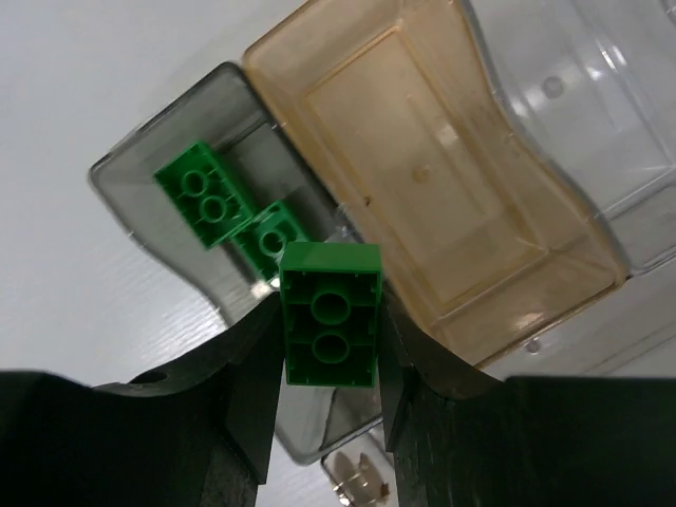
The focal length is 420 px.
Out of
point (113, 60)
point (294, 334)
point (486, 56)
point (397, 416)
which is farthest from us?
point (113, 60)

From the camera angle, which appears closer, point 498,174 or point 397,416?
point 397,416

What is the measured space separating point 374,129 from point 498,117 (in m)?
0.067

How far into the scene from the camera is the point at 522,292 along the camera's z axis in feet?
0.698

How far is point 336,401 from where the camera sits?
230 mm

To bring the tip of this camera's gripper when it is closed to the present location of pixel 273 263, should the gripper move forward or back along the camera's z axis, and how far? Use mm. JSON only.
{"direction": "forward", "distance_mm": 66}

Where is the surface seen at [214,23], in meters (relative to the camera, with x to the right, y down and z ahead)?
(-0.071, -0.122, 0.221)

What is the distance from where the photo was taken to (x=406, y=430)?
71 millimetres

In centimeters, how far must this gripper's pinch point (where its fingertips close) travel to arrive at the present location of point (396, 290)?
9.1

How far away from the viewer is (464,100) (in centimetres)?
21.7

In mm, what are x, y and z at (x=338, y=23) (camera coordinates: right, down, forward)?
(-4, -100, 181)

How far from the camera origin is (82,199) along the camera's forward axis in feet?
0.787

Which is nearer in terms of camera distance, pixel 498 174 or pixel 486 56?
pixel 486 56

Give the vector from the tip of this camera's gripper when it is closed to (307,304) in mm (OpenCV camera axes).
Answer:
(-7, -1, -13)

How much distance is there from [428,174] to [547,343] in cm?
11.7

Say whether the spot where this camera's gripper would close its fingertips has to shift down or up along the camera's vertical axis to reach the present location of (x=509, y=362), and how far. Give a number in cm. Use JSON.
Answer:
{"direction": "down", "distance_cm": 4.5}

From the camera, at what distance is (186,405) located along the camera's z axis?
0.058m

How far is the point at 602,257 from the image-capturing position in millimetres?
166

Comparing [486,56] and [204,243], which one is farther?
[204,243]

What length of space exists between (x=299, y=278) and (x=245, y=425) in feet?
0.163

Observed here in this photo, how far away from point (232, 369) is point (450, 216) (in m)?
0.170

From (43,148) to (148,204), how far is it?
0.326 ft

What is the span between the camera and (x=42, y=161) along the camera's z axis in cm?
23.8

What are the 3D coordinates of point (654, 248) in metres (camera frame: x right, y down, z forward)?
(0.126, -0.001, 0.168)

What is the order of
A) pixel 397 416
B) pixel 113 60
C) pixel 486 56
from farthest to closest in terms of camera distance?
pixel 113 60, pixel 486 56, pixel 397 416

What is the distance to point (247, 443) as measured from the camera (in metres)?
0.092

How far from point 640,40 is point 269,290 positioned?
9.25 inches
